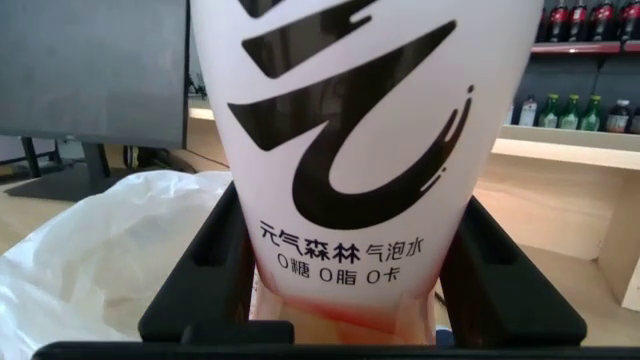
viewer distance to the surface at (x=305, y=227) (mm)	72
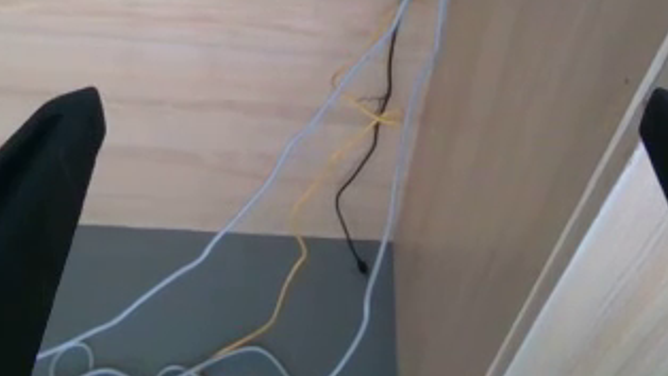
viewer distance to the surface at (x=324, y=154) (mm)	1095
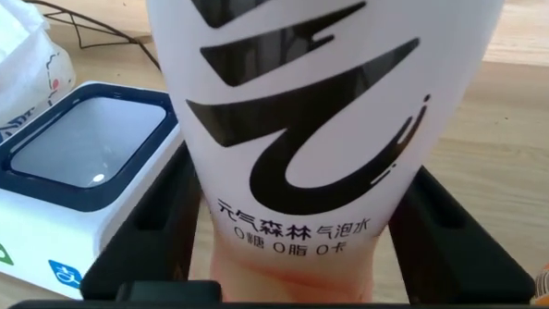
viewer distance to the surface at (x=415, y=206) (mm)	86
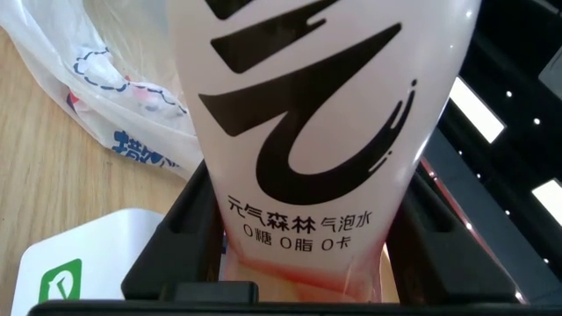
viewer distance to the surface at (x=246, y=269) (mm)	94
